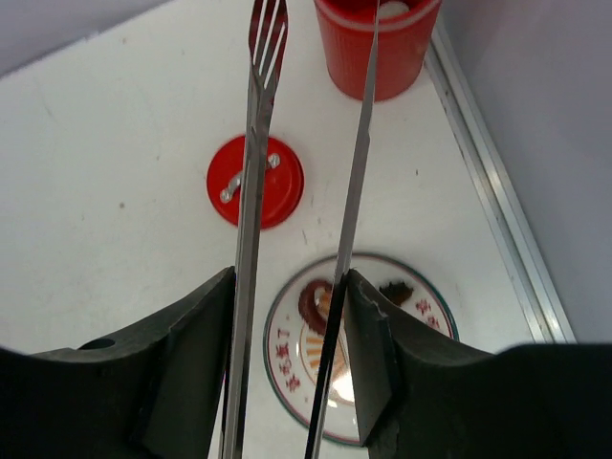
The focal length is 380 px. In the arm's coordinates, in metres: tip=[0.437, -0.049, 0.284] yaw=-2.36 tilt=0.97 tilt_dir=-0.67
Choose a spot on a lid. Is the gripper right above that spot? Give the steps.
Lid: pixel (283, 182)
Going straight down, the gripper lands at: (343, 268)
Offset right in the picture ≈ -0.061 m
Offset up in the picture ≈ 0.093 m
Picture right, in the arm's axes = (cos(yaw), sin(yaw)) = (cos(-2.36), sin(-2.36)) = (-0.710, -0.704)
Picture up, in the arm's axes = (-sin(yaw), cos(yaw)) = (0.704, -0.710)
Move = offset right × picture right + offset up × picture up = -0.061 × (-0.710, -0.704) + 0.093 × (0.704, -0.710) = (0.109, -0.023) m
Goal = tip + move = (0.437, -0.049) + (0.109, -0.023) = (0.546, -0.072) m
Distance to move = √(0.109² + (-0.023)²) = 0.111 m
Lined up (within 0.02 m)? 0.111 ≥ 0.02, so no
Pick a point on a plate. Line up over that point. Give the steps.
Plate: pixel (292, 339)
Going straight down, the gripper lands at: (343, 268)
Offset right in the picture ≈ -0.055 m
Offset up in the picture ≈ -0.077 m
Picture right, in the arm's axes = (cos(yaw), sin(yaw)) = (cos(-2.36), sin(-2.36)) = (-0.710, -0.704)
Picture up, in the arm's axes = (-sin(yaw), cos(yaw)) = (0.704, -0.710)
Move = offset right × picture right + offset up × picture up = -0.055 × (-0.710, -0.704) + (-0.077) × (0.704, -0.710) = (-0.015, 0.093) m
Goal = tip + move = (0.437, -0.049) + (-0.015, 0.093) = (0.422, 0.044) m
Distance to move = √((-0.015)² + 0.093²) = 0.094 m
Lined up already (within 0.02 m)? 0.094 ≥ 0.02, so no
